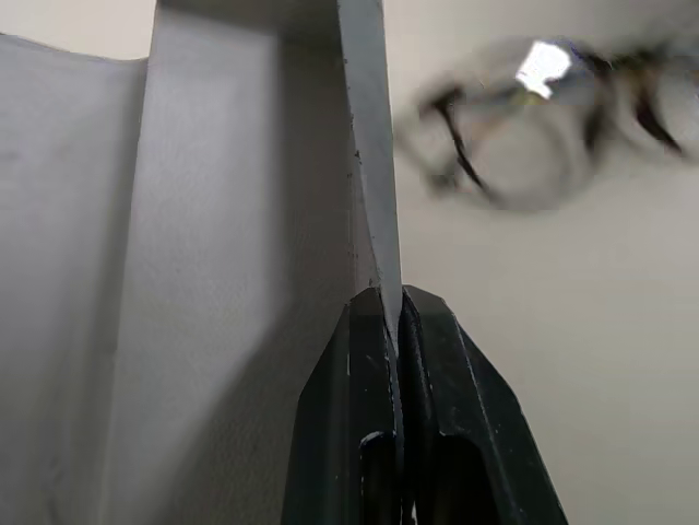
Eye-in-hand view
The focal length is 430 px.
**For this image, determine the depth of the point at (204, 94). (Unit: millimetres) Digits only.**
124

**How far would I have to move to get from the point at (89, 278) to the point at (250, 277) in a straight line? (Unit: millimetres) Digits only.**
46

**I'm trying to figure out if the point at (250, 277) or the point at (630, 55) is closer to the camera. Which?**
point at (250, 277)

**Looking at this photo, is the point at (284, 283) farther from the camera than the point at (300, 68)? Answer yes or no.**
No.

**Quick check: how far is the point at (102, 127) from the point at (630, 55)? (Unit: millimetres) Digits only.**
199

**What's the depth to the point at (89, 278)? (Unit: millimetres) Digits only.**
112

